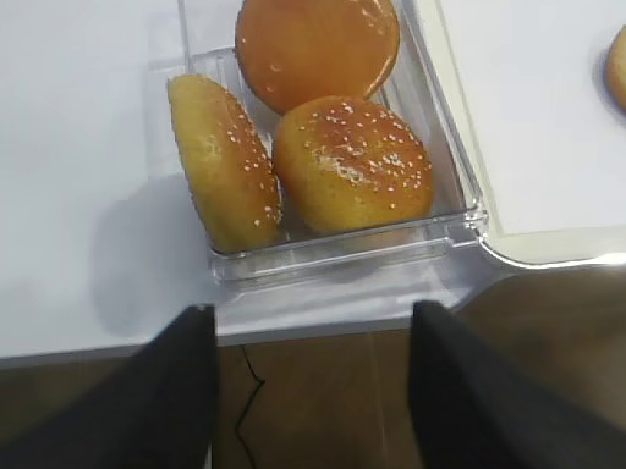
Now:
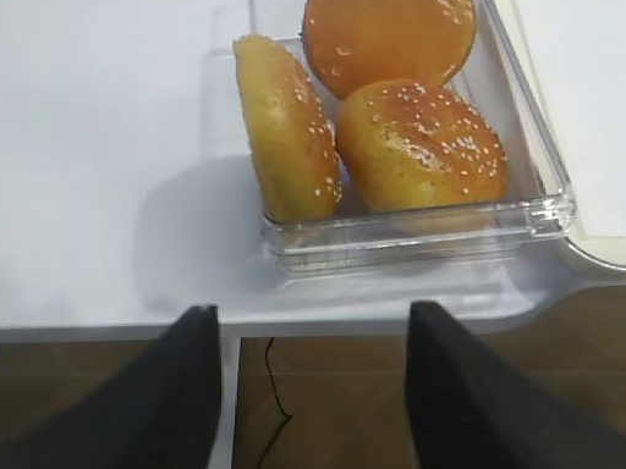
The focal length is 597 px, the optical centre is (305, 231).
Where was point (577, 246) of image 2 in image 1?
[493, 248]
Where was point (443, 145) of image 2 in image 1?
[370, 164]
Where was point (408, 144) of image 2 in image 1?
[339, 167]
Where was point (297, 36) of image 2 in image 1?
[232, 48]
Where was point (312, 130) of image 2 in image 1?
[247, 167]
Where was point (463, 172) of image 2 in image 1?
[390, 189]
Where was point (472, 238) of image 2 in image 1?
[400, 250]
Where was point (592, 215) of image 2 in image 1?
[510, 211]
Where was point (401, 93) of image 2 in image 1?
[330, 115]
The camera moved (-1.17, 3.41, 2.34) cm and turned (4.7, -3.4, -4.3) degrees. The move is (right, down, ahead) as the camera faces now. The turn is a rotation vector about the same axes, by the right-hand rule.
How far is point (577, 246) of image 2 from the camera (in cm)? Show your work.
Same point in image 1: (493, 248)
Lens distortion: small
Corrected for the turn = (493, 248) rotated by (-4.7, 3.4, 4.3) degrees = (530, 314)
Parallax in y = 314 − 246 = 68 px
Pixels from centre = 314 − 231 = 83 px
Depth = (focal length × move down − pixels from centre × move ahead) ÷ parallax = (597 × 3.41 − 83 × 2.34) ÷ 68 = (2035.77 − 194.22) ÷ 68 = 1841.55 ÷ 68 = 27.1 cm
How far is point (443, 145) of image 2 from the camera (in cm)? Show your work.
Same point in image 1: (370, 164)
Lens distortion: small
Corrected for the turn = (370, 164) rotated by (-4.7, 3.4, 4.3) degrees = (409, 219)
Parallax in y = 219 − 145 = 74 px
Pixels from centre = 219 − 231 = -12 px
Depth = (focal length × move down − pixels from centre × move ahead) ÷ parallax = (597 × 3.41 − (-12) × 2.34) ÷ 74 = (2035.77 − (-28.08)) ÷ 74 = 2063.85 ÷ 74 = 27.9 cm
